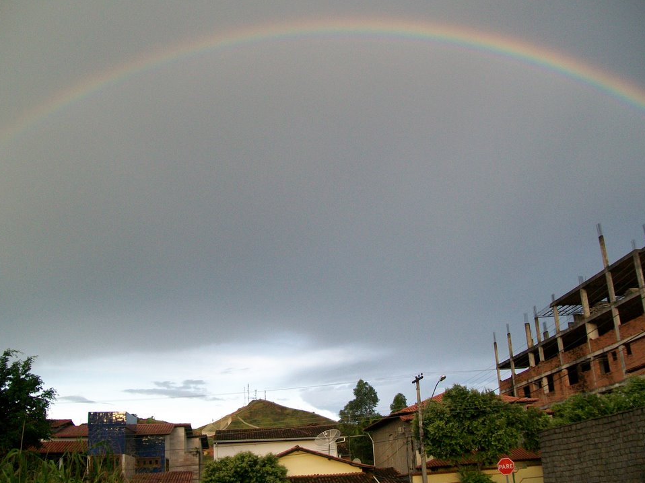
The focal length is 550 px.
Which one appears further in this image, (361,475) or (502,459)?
(361,475)

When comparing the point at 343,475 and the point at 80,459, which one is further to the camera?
the point at 343,475

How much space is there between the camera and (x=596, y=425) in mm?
21342

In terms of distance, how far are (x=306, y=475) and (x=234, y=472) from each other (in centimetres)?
823

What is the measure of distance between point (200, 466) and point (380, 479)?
14873mm

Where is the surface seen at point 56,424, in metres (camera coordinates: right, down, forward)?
(-28.06, 19.37, 58.42)

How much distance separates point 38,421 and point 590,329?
2081 inches

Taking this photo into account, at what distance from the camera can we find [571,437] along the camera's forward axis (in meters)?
23.1

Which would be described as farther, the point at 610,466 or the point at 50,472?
the point at 610,466

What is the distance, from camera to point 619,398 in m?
36.8

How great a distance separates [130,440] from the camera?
173 ft

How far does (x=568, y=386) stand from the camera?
2435 inches

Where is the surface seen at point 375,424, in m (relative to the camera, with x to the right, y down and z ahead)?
(5.45, 18.87, 57.42)

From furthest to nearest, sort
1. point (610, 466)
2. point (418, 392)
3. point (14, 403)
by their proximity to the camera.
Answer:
point (14, 403) > point (418, 392) > point (610, 466)

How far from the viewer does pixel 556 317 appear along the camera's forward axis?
2585 inches

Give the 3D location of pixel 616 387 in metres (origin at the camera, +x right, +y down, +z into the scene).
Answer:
(27.85, 13.80, 52.84)

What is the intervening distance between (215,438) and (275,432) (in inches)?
223

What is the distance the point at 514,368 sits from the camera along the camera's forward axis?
77.6m

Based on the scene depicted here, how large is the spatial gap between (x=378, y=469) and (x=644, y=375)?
24.7m

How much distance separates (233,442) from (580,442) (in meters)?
33.8

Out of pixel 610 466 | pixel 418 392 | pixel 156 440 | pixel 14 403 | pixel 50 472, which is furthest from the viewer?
pixel 156 440

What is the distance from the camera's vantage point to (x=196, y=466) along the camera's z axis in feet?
186

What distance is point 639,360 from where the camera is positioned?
50057mm
